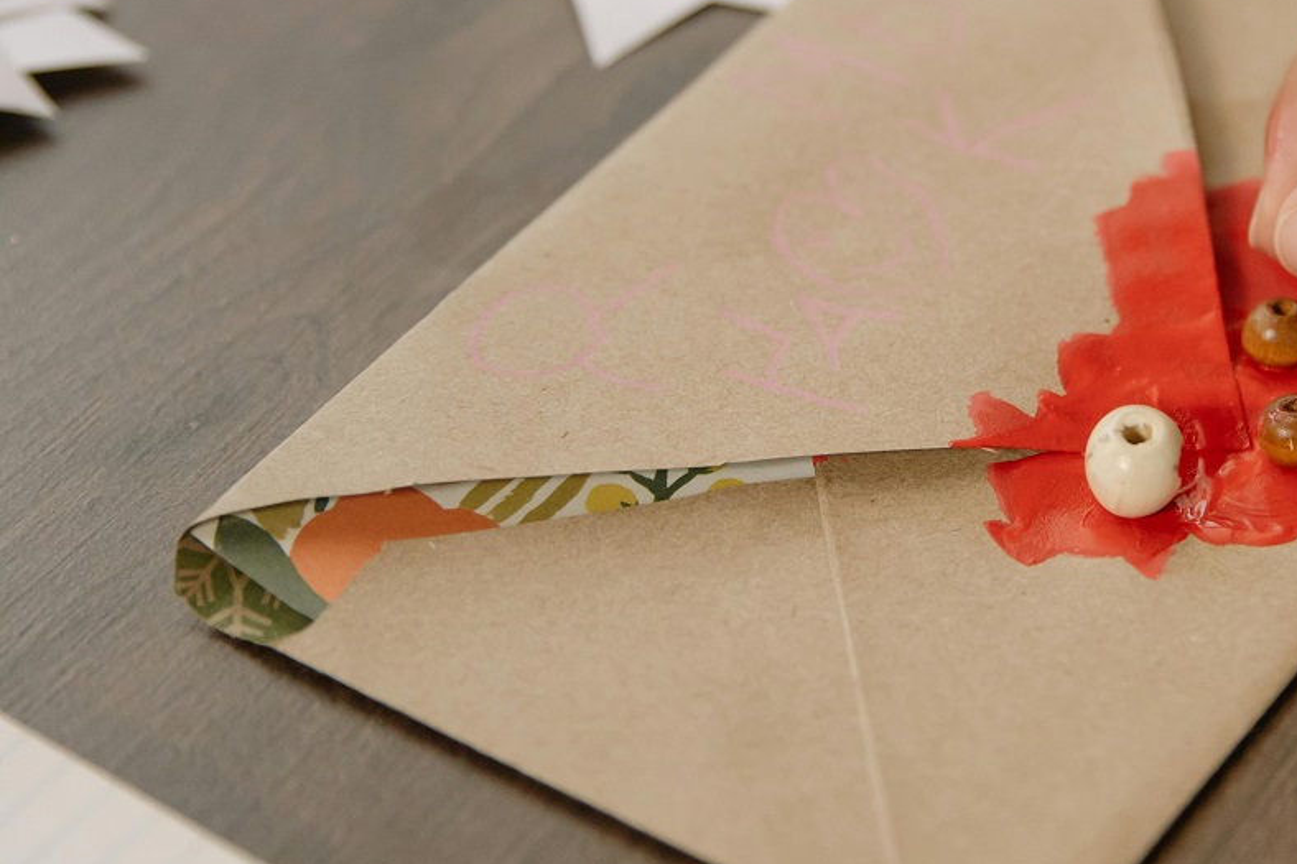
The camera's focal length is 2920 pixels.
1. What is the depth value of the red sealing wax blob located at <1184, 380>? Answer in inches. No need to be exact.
Approximately 15 inches.
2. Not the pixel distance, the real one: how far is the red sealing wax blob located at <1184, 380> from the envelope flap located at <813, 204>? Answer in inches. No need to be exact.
Around 2 inches.
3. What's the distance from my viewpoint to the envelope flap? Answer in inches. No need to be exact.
Maybe 16 inches.
